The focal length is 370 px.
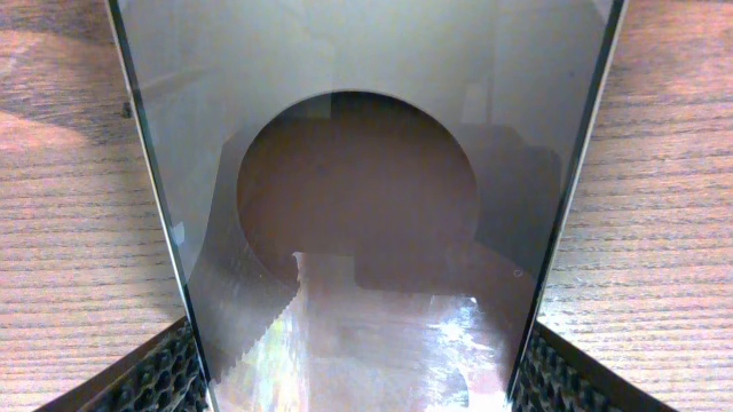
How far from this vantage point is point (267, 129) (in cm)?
6.8

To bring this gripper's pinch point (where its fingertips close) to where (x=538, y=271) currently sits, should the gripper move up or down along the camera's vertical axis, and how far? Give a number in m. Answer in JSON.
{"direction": "up", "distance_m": 0.020}

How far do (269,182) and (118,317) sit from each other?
5.9 cm

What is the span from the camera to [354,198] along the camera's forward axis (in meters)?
0.073

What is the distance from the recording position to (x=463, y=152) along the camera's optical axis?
0.069 meters

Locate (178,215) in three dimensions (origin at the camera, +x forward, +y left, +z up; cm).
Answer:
(7.5, 3.9, -0.2)

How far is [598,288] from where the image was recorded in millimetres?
87

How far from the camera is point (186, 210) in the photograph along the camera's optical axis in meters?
0.074

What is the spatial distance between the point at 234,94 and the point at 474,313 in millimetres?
67

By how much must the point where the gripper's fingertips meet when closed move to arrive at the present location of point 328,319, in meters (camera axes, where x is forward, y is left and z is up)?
(-0.010, 0.009, 0.008)

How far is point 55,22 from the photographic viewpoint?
0.209 ft

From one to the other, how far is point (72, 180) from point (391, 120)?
0.067 m

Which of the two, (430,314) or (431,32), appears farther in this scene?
(430,314)

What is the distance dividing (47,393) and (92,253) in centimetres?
5.6

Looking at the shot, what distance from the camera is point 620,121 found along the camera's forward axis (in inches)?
2.75

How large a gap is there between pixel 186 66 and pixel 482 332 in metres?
0.081

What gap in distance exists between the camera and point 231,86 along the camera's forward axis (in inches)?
2.54

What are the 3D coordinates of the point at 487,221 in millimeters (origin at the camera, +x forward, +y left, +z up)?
(75, -24, -3)

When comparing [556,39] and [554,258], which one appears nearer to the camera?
[556,39]

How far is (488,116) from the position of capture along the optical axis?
0.218 feet

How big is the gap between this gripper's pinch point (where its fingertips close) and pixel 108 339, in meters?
0.068

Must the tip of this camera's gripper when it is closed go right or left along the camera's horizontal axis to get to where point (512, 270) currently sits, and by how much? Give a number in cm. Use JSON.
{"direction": "right", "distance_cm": 3.1}

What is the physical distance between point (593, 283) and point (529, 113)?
0.047m

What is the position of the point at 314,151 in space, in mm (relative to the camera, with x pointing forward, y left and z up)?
(69, 10, 10)
